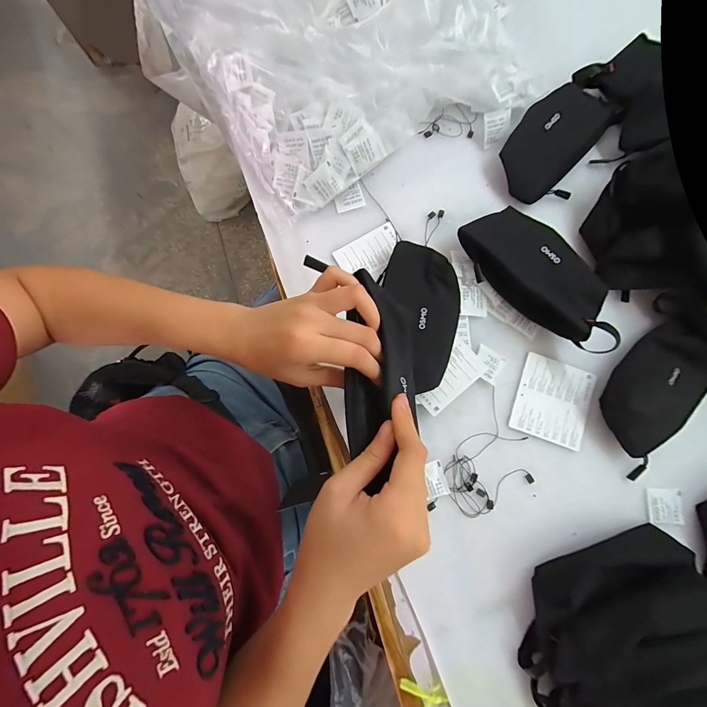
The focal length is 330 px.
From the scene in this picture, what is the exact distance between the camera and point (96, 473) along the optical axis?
22.0cm

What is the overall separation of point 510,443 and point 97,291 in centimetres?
46.5

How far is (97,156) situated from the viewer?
1494 mm

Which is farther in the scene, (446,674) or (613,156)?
(613,156)

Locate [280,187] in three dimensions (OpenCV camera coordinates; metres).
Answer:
(-0.097, -0.221, 0.442)

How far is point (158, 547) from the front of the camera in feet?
0.726

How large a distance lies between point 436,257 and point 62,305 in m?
0.376

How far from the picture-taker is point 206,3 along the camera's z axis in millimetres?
428

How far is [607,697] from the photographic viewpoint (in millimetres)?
312

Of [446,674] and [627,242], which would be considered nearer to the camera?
[446,674]

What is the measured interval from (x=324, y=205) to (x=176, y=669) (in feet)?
1.535

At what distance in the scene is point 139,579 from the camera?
0.203 m

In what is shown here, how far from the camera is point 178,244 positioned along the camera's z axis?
4.177 ft

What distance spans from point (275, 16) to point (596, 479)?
680 millimetres

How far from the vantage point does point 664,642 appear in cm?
32.0

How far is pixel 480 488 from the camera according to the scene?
15.55 inches

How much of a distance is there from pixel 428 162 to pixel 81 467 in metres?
0.516

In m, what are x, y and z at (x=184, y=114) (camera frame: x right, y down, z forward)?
(-0.560, -0.791, 1.099)

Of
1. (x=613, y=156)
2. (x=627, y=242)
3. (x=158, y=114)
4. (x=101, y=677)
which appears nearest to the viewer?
(x=101, y=677)

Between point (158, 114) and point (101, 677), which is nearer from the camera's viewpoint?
point (101, 677)

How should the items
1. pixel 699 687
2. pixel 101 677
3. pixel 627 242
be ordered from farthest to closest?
pixel 627 242 > pixel 699 687 > pixel 101 677

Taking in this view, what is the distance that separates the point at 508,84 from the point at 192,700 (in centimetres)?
70.9

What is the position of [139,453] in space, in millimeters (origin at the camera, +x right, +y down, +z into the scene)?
(-177, 83, 275)
